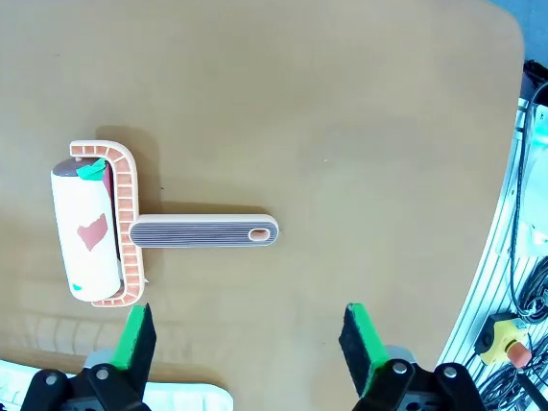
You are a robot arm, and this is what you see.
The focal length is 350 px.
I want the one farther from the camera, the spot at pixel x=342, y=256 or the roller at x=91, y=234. spot at pixel x=342, y=256
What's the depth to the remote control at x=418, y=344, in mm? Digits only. no remote control in this image
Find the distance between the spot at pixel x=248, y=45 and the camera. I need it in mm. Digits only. 233
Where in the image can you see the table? x=341, y=90
